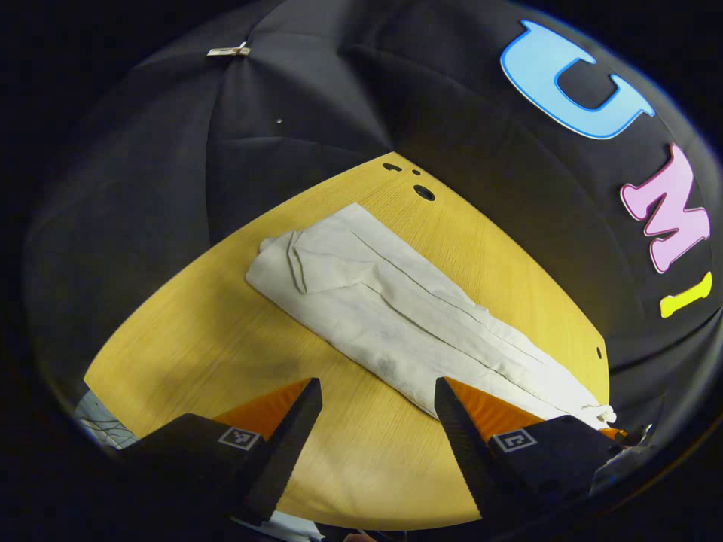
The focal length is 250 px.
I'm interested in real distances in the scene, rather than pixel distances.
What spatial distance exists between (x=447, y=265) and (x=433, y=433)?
278mm

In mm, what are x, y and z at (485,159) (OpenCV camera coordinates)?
(280, -296, 450)

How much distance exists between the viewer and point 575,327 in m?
0.51

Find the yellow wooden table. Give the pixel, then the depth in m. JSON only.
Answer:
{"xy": [215, 339], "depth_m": 0.165}

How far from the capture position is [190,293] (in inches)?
6.92

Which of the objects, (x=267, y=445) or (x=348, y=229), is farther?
(x=348, y=229)

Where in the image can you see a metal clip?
(229, 51)

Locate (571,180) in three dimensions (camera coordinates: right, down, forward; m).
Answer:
(0.445, -0.229, 0.334)

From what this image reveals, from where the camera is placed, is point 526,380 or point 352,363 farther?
point 526,380

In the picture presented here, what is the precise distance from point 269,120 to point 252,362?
0.58m

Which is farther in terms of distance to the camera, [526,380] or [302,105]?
[302,105]

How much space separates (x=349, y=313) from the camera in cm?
22.7

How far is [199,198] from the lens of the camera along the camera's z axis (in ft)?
1.45

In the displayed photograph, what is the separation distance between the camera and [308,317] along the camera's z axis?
0.21 metres

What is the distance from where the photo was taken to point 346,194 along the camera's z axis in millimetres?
364

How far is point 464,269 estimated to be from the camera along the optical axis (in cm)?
38.1

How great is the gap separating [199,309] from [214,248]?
0.07 m

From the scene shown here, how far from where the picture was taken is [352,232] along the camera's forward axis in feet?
1.00

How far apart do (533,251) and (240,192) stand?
33.31 inches
